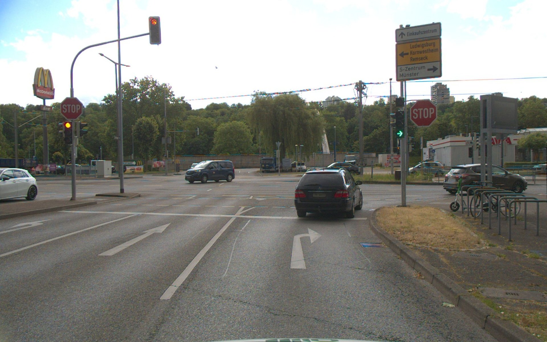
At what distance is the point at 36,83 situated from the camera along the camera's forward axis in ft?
219

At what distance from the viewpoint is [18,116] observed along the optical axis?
168 ft

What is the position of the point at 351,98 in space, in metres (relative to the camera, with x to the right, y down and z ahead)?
(6.86, -6.21, 42.98)

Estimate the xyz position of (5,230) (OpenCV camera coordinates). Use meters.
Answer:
(-6.61, 1.43, 11.14)

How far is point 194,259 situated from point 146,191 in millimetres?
22953

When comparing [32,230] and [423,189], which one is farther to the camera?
[423,189]

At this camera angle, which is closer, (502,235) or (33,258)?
(33,258)

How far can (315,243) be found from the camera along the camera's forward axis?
967 cm

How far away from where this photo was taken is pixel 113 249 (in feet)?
28.0

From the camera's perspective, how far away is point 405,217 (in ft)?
42.2

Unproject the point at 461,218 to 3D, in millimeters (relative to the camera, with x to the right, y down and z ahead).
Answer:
(5362, 1403, 13408)

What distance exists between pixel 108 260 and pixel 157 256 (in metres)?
0.86

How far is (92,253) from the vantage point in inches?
318

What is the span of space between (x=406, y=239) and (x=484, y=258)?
1.84 metres

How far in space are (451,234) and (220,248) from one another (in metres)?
5.36

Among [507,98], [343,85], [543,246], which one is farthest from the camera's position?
[343,85]

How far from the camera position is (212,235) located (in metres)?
10.5

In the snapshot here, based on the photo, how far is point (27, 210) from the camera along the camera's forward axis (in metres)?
15.1

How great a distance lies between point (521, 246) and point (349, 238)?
3474 millimetres

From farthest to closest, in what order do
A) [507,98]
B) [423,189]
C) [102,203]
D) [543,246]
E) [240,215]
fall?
[423,189] → [102,203] → [507,98] → [240,215] → [543,246]

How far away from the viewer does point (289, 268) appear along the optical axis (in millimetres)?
7177

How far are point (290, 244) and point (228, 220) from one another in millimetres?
4518

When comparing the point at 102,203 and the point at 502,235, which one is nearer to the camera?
the point at 502,235
